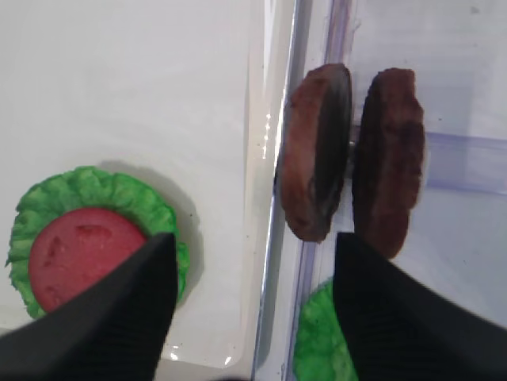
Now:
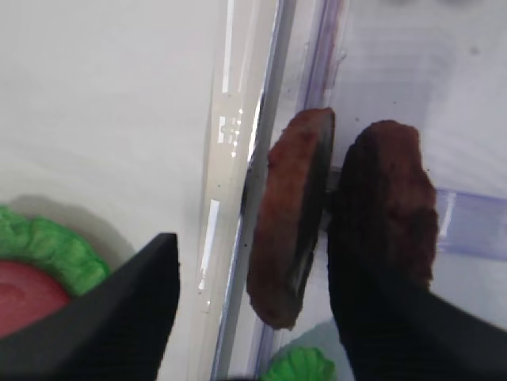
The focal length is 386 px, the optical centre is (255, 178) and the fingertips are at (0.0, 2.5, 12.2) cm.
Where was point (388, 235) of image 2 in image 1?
[386, 145]
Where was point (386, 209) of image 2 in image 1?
[384, 126]
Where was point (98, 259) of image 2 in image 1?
[166, 204]
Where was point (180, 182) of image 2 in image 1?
[226, 142]
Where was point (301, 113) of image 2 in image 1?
[318, 68]
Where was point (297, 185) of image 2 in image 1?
[313, 116]
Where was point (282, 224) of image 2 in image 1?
[303, 147]
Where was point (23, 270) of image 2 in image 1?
[109, 215]
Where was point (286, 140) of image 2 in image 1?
[304, 84]
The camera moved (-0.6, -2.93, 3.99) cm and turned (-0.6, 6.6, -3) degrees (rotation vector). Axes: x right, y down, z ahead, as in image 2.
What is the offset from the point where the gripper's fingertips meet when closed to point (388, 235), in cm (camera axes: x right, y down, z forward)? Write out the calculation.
Match in image 1: (386, 145)
Lens distortion: small
With the camera's turn undone = (386, 145) rotated by (0.6, -6.6, 3) degrees = (340, 148)
Disparity in y = 148 − 235 = -87 px
Pixels from centre = 148 − 178 = -30 px
Depth = (focal length × move down − pixels from centre × move ahead) ÷ disparity = (386 × (-2.93) − (-30) × 3.99) ÷ (-87) = (-1130.98 − (-119.7)) ÷ (-87) = -1011.28 ÷ (-87) = 11.6 cm
Right of the camera = (x − centre x) × depth ÷ focal length = (388 − 255) × 11.6 ÷ 386 = 4.0 cm
Down from the camera = (y − centre y) × depth ÷ focal length = (235 − 178) × 11.6 ÷ 386 = 1.7 cm
Offset = (right, down, depth) − fingertips = (4.0, 1.7, 11.6) − (0.0, 2.5, 12.2) = (4.0, -0.8, -0.6) cm
Between the fingers? maybe
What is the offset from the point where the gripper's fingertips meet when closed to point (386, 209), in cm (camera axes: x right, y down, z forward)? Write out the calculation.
Match in image 1: (384, 126)
Lens distortion: small
With the camera's turn undone = (384, 126) rotated by (0.6, -6.6, 3) degrees = (339, 129)
Disparity in y = 129 − 209 = -80 px
Pixels from centre = 129 − 178 = -49 px
Depth = (focal length × move down − pixels from centre × move ahead) ÷ disparity = (386 × (-2.93) − (-49) × 3.99) ÷ (-80) = (-1130.98 − (-195.51)) ÷ (-80) = -935.47 ÷ (-80) = 11.7 cm
Right of the camera = (x − centre x) × depth ÷ focal length = (386 − 255) × 11.7 ÷ 386 = 4.0 cm
Down from the camera = (y − centre y) × depth ÷ focal length = (209 − 178) × 11.7 ÷ 386 = 0.9 cm
Offset = (right, down, depth) − fingertips = (4.0, 0.9, 11.7) − (0.0, 2.5, 12.2) = (4.0, -1.6, -0.5) cm
Between the fingers? maybe
